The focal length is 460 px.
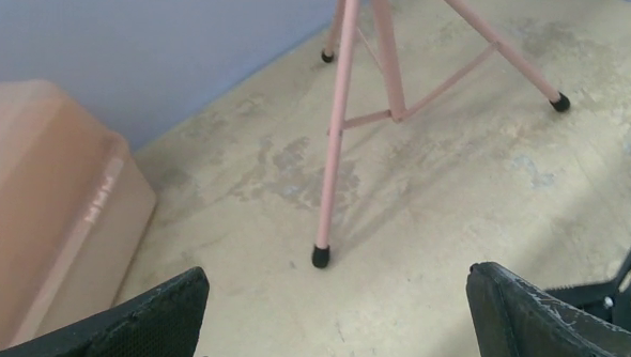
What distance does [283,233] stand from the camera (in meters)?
0.556

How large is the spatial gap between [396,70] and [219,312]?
0.332 m

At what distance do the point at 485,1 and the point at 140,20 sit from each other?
1.705ft

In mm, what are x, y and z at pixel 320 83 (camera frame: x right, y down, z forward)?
(10, -143, 706)

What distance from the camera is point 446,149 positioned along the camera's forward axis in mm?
568

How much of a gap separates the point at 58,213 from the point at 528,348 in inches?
18.92

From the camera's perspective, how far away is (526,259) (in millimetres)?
453

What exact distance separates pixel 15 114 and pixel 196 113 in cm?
29.2

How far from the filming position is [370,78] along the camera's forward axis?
68.4cm

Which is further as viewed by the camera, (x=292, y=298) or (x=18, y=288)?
(x=292, y=298)

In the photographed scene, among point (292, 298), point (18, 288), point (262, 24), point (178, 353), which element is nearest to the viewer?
point (178, 353)

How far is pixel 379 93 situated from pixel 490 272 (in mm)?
551

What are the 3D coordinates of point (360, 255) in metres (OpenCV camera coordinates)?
(0.052, 0.087, 0.509)

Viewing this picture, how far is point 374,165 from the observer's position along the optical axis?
582mm

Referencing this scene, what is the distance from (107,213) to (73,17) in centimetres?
26.5

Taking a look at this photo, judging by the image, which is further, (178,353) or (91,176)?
(91,176)

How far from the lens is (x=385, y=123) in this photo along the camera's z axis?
2.038 ft

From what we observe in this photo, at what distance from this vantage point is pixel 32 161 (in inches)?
17.98

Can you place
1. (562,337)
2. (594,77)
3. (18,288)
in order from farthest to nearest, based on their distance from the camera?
(594,77) → (18,288) → (562,337)

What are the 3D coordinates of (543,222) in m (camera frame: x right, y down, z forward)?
(0.248, 0.048, 0.471)

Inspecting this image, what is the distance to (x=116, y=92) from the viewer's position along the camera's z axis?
68.6 cm

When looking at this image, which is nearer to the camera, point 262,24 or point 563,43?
point 563,43

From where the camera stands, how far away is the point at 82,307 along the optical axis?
49.7 cm
